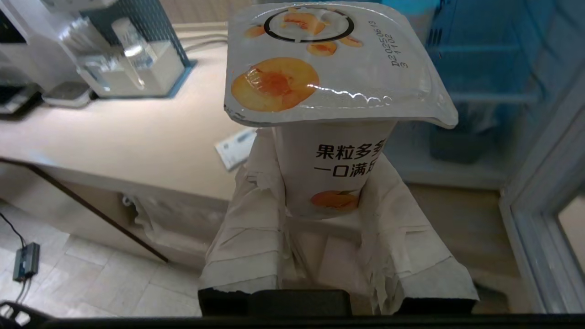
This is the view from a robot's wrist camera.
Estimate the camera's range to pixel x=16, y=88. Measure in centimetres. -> About 103.8 cm.
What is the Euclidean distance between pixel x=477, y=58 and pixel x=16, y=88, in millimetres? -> About 1386 mm.
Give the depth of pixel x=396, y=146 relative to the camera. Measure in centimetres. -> About 55.7 cm.
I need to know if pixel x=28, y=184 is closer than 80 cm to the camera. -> No.
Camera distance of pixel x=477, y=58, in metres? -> About 0.440 m.
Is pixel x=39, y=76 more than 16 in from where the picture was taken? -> Yes.
